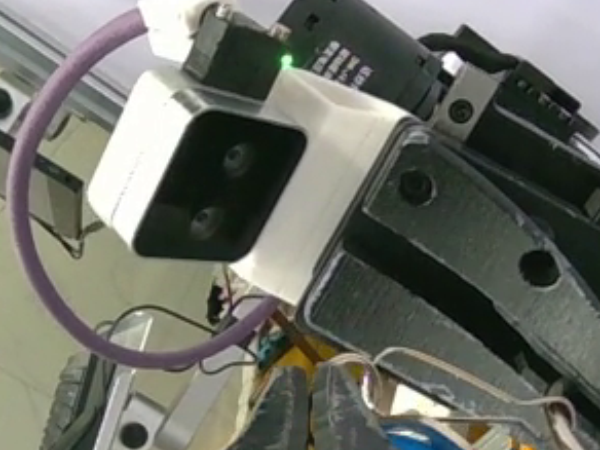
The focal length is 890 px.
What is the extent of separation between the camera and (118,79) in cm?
74.8

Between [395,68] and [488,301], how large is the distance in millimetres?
106

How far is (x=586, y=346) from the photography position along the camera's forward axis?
0.593 ft

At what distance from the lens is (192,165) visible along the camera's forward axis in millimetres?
210

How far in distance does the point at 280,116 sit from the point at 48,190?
48.3 centimetres

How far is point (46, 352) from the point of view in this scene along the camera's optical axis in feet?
9.392

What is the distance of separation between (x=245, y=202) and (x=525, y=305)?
0.248 ft

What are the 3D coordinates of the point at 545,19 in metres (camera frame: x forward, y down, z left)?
(0.673, -0.154, -0.186)

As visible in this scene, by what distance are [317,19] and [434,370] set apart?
5.12 inches

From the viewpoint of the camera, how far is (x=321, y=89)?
232 mm

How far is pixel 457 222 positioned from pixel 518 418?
1.77 inches

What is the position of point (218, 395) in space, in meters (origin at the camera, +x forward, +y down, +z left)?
(0.782, 0.152, 0.072)

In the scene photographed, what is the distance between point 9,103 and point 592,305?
641 millimetres

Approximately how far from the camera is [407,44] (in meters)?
0.291

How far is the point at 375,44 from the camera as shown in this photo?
0.936 ft

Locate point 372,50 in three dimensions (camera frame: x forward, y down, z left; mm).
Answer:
(284, -55, -23)

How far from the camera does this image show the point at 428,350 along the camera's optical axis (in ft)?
0.672

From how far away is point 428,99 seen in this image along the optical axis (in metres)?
0.281
